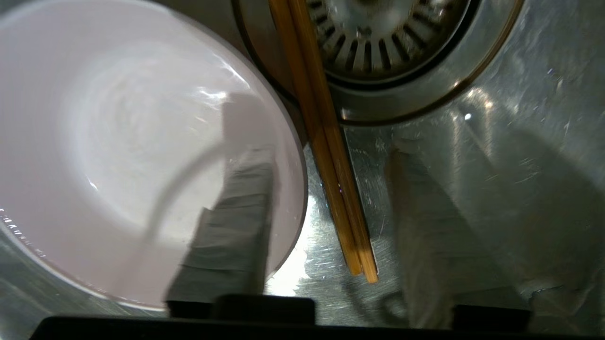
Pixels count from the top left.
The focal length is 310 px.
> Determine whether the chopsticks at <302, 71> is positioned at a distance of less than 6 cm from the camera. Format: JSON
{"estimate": false}
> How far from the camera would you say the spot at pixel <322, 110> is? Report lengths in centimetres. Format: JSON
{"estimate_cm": 13.6}
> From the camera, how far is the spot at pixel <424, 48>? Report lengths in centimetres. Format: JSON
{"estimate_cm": 13.1}
